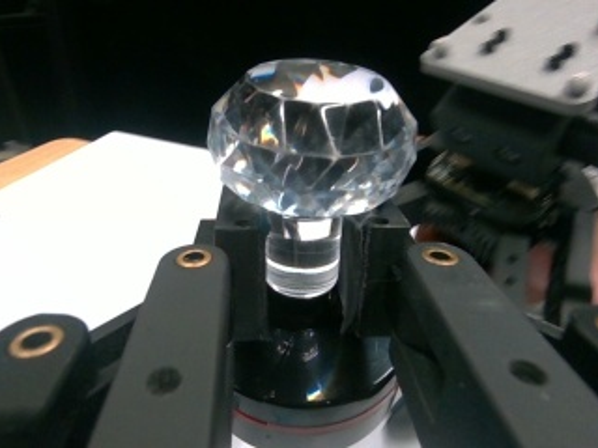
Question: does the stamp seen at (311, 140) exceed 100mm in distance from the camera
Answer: No.

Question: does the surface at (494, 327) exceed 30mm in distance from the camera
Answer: Yes.

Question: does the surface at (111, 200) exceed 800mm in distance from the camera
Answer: No.

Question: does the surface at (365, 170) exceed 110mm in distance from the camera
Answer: No.

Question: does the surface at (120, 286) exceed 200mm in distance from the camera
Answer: Yes.

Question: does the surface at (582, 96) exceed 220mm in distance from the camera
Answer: No.

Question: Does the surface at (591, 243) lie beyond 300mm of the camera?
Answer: No.

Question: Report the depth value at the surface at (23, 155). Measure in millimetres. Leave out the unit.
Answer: 513

